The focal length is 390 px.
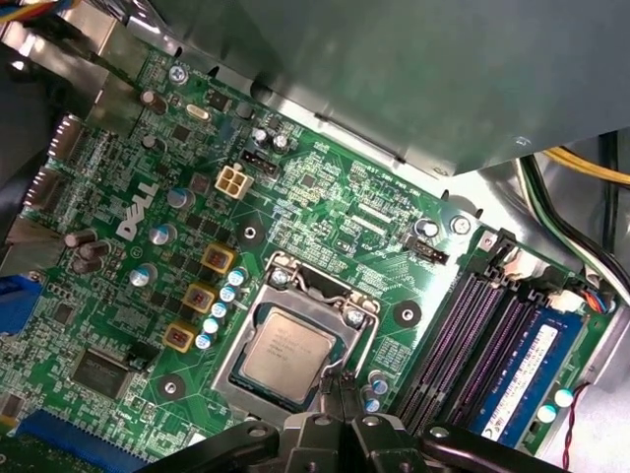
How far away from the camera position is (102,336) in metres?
0.166

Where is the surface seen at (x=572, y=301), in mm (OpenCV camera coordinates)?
(97, 22, 145)

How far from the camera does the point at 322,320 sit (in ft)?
0.529

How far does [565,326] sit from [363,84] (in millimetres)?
116

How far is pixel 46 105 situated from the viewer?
102 mm

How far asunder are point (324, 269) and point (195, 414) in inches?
3.33

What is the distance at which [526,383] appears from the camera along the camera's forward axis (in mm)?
147

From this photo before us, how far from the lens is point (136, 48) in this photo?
0.152 m

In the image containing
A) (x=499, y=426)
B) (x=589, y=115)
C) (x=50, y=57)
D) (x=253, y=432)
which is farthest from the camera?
(x=499, y=426)

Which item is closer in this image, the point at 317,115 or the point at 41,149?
the point at 41,149

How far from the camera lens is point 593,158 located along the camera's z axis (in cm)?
17.5

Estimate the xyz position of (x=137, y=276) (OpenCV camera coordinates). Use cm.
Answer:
(-7.2, 1.4, 15.6)

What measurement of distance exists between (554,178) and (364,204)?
0.292 ft

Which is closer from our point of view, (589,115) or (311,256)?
(589,115)

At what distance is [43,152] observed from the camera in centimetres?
10.9

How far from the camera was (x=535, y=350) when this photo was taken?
0.494 feet

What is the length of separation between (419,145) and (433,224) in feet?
0.106

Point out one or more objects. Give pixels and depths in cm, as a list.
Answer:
- green motherboard (147, 285): 16.5 cm
- cpu (289, 357): 16.2 cm
